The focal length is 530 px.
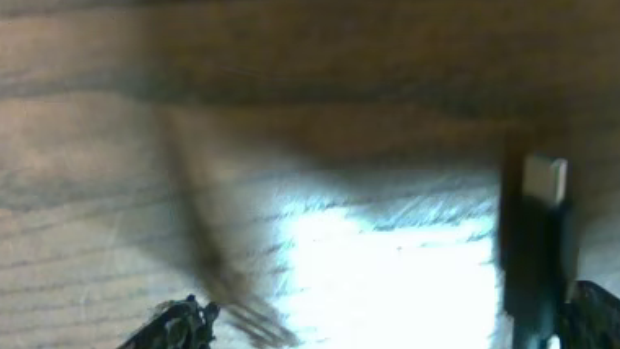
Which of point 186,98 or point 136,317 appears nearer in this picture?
point 186,98

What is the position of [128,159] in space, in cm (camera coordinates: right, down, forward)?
(-3.2, -0.3, 9.9)

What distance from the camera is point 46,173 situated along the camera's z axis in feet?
0.34

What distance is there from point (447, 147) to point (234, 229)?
4.2cm

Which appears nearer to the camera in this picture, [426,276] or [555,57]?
[555,57]

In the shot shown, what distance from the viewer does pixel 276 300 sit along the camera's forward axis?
0.353 ft

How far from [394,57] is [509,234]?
39 millimetres

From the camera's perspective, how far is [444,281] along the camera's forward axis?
0.10 meters

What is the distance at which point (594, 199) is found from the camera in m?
0.09

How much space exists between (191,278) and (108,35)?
4.8cm

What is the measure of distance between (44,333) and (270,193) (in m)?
0.06

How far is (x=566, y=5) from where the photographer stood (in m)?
0.08

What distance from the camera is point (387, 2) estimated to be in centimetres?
8.0

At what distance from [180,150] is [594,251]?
0.253ft

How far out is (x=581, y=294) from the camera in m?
0.09

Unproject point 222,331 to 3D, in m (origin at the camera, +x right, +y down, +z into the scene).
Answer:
(-0.017, 0.032, 0.113)

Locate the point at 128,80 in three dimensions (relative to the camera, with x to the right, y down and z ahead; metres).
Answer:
(-0.030, -0.016, 0.093)

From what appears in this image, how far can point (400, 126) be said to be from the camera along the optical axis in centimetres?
8.8

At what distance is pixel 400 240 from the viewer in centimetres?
9.8

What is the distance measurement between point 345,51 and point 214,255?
47 mm

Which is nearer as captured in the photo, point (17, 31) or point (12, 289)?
point (17, 31)
